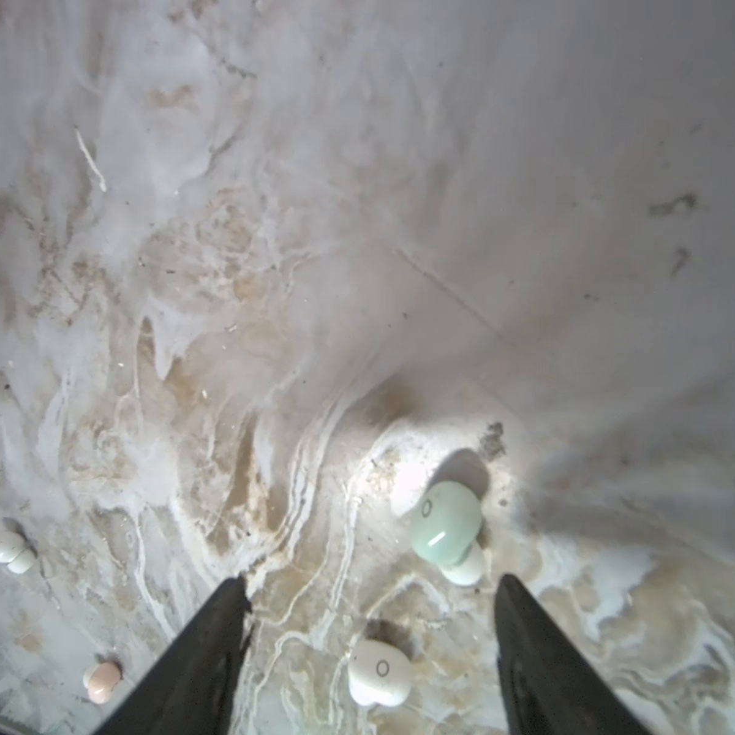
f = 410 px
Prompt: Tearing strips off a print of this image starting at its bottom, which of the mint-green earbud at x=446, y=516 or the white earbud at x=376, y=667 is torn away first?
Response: The white earbud

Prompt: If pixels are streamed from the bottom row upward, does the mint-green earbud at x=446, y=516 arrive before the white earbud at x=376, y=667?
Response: No

